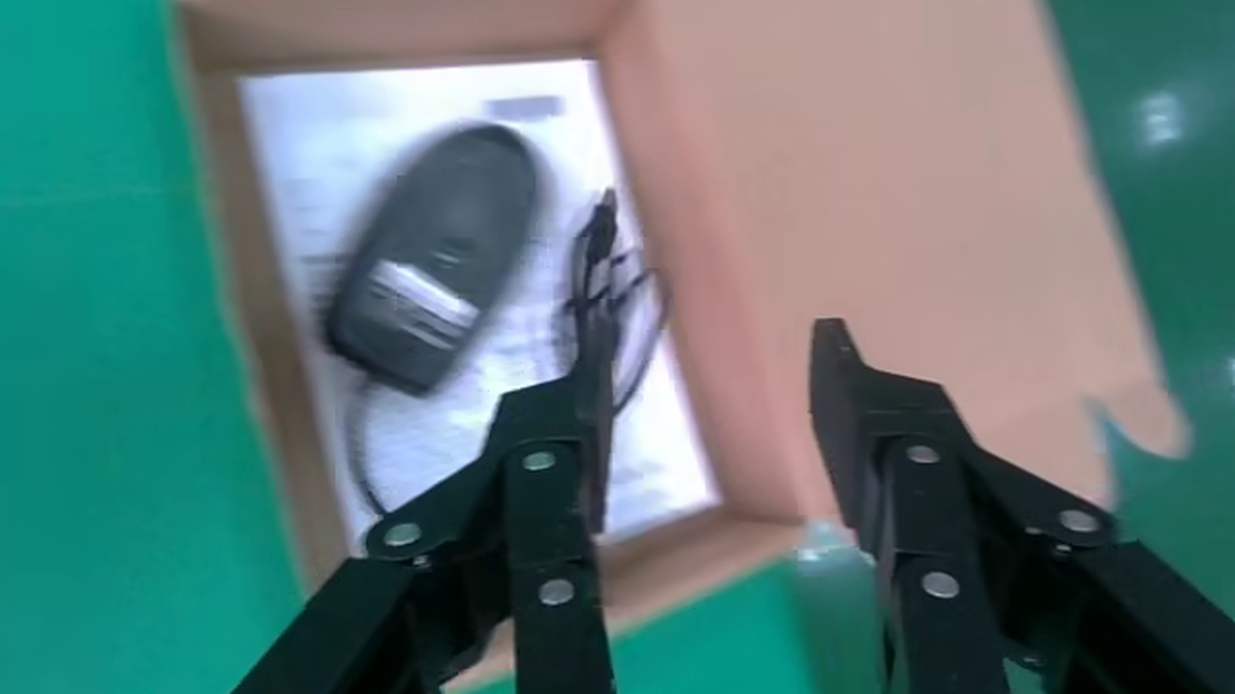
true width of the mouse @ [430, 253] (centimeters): 5.7
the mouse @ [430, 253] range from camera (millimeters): 325
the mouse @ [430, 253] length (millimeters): 115
